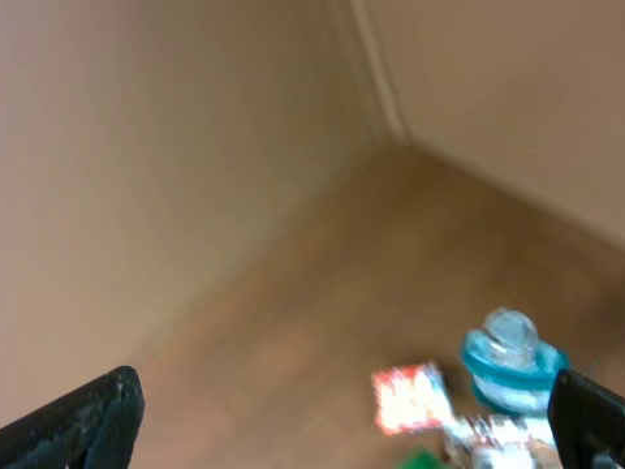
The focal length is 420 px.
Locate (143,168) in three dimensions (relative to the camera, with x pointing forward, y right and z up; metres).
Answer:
(0.497, -0.191, 0.075)

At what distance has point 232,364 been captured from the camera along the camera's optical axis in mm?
547

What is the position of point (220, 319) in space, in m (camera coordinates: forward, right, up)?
(0.596, -0.125, -0.118)

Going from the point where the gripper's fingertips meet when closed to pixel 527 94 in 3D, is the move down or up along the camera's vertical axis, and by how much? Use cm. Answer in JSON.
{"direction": "up", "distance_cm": 17.3}

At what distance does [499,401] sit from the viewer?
38.0 centimetres

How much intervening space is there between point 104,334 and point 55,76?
33.0cm

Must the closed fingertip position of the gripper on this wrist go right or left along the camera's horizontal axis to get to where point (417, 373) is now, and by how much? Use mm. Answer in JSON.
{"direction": "right", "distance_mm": 97}

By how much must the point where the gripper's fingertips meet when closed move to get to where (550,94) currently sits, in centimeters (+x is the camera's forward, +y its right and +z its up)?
(28.5, 21.7, 16.7)

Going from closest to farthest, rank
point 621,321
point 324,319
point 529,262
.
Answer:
1. point 621,321
2. point 529,262
3. point 324,319

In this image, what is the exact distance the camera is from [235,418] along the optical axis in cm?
50.1

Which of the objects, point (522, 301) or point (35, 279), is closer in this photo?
point (522, 301)

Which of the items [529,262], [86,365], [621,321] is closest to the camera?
[621,321]

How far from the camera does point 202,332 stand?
596mm

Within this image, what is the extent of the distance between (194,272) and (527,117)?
1.536 ft

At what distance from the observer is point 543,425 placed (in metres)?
0.37

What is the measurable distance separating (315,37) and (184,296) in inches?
15.57

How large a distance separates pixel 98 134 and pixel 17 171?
80 millimetres

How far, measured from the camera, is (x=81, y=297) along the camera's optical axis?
53.5 centimetres

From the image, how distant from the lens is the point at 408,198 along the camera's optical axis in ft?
1.92

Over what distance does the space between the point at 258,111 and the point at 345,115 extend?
143 mm

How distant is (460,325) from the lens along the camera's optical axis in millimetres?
456

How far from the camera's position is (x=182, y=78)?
0.47 m

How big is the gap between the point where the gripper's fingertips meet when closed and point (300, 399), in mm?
418

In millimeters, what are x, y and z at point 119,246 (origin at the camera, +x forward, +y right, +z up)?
(530, -232, -15)

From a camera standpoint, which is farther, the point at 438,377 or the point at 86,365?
the point at 86,365

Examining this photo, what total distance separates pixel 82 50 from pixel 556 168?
488 mm

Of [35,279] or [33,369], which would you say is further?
[33,369]
